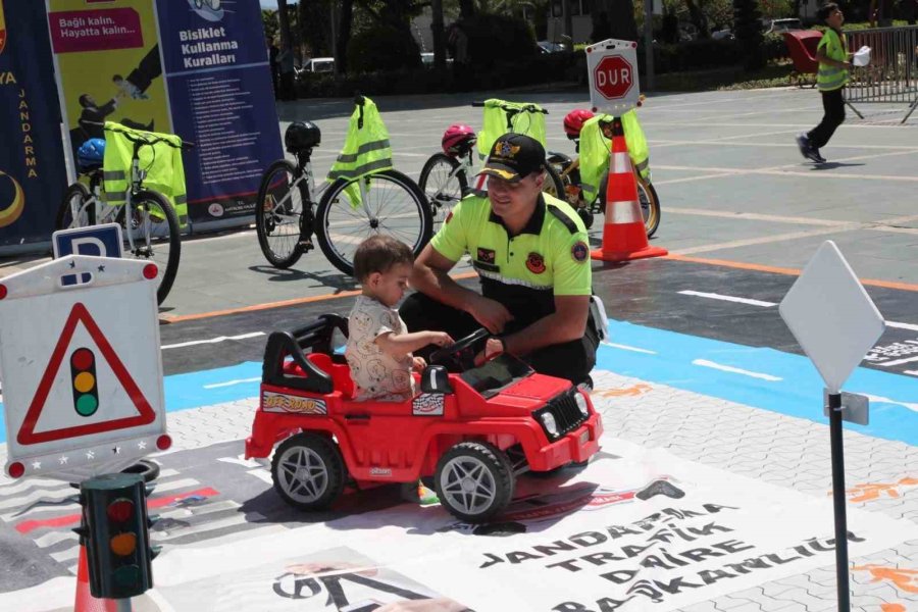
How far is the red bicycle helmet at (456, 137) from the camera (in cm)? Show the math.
Edge pixels: (441, 139), (476, 139)
True span ~ 30.4 cm
Span in the image = 476 - 441 = 35 px
Focal length ~ 1360 px
Distance = focal length * true span / span in the image = 1360 * 30.4 / 35 = 1181.3 cm
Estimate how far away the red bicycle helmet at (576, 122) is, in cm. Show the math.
Edge pixels: (588, 109), (568, 138)
True span ~ 31.2 cm
Span in the image = sqrt((588 - 568)**2 + (138 - 109)**2) = 35 px
Distance = focal length * true span / span in the image = 1360 * 31.2 / 35 = 1212.3 cm
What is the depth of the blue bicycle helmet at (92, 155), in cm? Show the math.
Edge pixels: (91, 137), (91, 169)
True span ~ 24.6 cm
Span in the image = 169 - 137 = 32 px
Distance = focal length * true span / span in the image = 1360 * 24.6 / 32 = 1045.5 cm
